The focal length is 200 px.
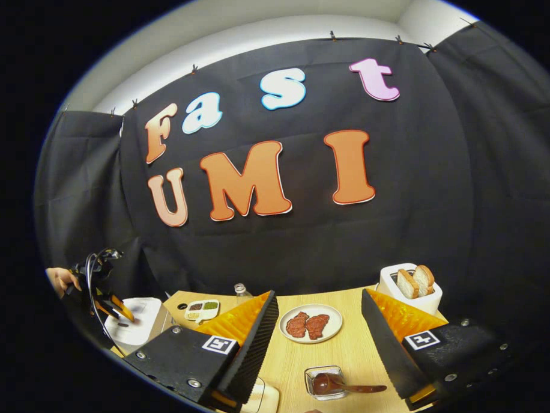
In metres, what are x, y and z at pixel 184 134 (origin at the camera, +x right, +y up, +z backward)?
(-0.466, 0.387, -0.811)

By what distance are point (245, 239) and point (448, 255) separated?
0.906 meters

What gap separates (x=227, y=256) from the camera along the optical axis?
837 mm

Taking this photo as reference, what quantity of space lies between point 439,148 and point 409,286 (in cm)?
62.3

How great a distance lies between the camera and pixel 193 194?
0.835 m

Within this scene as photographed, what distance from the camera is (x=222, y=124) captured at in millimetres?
749

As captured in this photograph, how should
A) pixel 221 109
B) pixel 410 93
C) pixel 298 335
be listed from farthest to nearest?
pixel 221 109, pixel 410 93, pixel 298 335

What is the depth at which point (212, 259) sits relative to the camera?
86.6 cm

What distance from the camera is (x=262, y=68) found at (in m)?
0.668

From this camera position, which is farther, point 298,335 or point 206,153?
point 206,153

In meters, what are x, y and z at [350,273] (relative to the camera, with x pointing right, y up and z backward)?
(0.299, -0.316, -0.697)

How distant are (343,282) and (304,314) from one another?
256 millimetres

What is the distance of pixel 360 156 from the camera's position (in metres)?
0.625

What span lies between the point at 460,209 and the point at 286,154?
0.776 meters

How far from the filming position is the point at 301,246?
2.408 feet

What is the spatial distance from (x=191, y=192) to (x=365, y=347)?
0.928 meters

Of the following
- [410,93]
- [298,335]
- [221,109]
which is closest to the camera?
[298,335]

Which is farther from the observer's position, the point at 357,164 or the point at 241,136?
the point at 241,136

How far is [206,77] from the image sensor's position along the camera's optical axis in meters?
0.749

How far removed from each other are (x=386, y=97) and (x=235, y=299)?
1170 millimetres

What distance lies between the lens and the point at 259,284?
81.8 centimetres

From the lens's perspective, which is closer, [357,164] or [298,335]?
[298,335]

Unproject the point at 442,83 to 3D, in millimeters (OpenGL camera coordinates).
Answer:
(728, 681, -441)
